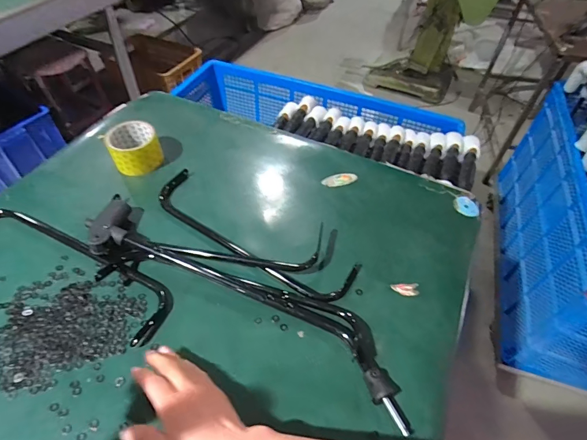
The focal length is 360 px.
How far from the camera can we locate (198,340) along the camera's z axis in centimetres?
47.8

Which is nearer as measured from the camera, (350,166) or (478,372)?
(350,166)

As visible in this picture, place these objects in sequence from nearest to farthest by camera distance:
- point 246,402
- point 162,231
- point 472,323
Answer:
point 246,402
point 162,231
point 472,323

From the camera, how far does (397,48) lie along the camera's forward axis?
96.35 inches

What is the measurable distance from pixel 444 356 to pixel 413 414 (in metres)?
0.09

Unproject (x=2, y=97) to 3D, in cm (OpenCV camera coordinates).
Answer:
(-114.5, -48.2, 141.3)

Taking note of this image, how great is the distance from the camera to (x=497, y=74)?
1.91 metres

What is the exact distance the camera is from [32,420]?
0.41 meters

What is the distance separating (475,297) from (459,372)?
0.32m

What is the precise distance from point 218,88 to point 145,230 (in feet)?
3.22

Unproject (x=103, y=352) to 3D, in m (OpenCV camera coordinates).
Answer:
(-0.244, 0.170, 0.462)

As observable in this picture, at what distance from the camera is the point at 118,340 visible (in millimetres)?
473

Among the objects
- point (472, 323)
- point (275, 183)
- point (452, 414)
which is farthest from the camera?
point (472, 323)

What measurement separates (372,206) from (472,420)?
35.69 inches

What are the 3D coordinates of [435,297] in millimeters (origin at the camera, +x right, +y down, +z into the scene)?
(206, 111, 519)

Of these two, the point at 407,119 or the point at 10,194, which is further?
the point at 407,119

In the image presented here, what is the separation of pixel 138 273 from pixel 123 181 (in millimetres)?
208

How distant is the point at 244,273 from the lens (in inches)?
21.18

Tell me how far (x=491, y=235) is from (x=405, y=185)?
1.13 metres

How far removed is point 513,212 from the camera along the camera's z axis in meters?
1.46

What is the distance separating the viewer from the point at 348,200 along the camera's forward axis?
2.100 feet

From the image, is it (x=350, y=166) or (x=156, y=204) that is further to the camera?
(x=350, y=166)

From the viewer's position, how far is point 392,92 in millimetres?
2218
